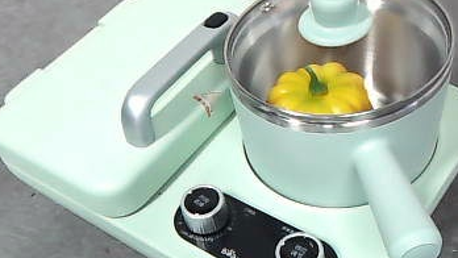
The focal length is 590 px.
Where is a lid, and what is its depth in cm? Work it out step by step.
Pixel: (377, 24)
Edges: (227, 64), (453, 39)
Span in the image = sqrt((453 - 227)^2 + (64 - 39)^2) = 227 px
Physical span ≈ 15.3 cm
Depth = focal length * physical span / span in the image = 590 * 15.3 / 227 = 39.8 cm
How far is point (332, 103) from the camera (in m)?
0.431
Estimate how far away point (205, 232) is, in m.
0.433
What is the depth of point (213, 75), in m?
0.488
